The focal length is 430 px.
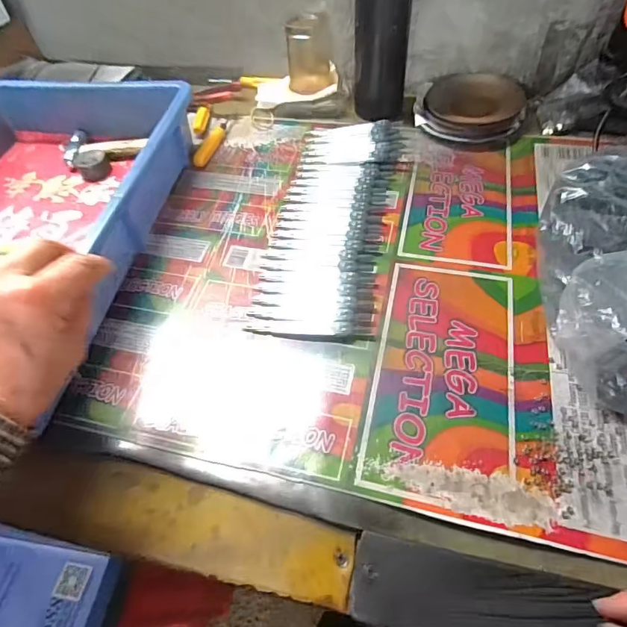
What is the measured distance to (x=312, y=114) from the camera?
0.589 m

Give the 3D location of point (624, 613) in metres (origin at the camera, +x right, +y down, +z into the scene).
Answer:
(0.157, 0.151, 0.218)

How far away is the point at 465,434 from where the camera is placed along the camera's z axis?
0.323 metres

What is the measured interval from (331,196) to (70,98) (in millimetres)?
425

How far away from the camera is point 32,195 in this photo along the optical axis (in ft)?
1.721

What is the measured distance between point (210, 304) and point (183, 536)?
0.200 m

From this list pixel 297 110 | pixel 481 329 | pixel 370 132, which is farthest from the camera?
pixel 297 110

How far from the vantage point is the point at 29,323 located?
0.227 m

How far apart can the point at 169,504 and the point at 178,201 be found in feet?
1.111

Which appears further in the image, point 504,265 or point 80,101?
point 80,101

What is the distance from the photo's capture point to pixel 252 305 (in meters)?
0.407

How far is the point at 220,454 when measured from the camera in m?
0.324

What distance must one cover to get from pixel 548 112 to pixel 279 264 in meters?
0.395

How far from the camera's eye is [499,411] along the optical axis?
33.2 cm

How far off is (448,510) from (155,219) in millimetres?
410

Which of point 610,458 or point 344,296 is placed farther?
point 344,296

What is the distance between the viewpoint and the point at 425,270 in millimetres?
421

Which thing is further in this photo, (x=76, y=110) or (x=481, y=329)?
(x=76, y=110)

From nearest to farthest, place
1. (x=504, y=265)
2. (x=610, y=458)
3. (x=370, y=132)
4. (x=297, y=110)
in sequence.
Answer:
1. (x=610, y=458)
2. (x=504, y=265)
3. (x=370, y=132)
4. (x=297, y=110)

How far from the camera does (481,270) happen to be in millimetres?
416

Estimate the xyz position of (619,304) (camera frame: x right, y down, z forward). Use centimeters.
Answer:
(22.7, -0.6, 32.1)

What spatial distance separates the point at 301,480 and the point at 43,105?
62.1 centimetres

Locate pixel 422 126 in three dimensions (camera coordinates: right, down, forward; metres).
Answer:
(0.138, -0.236, 0.547)
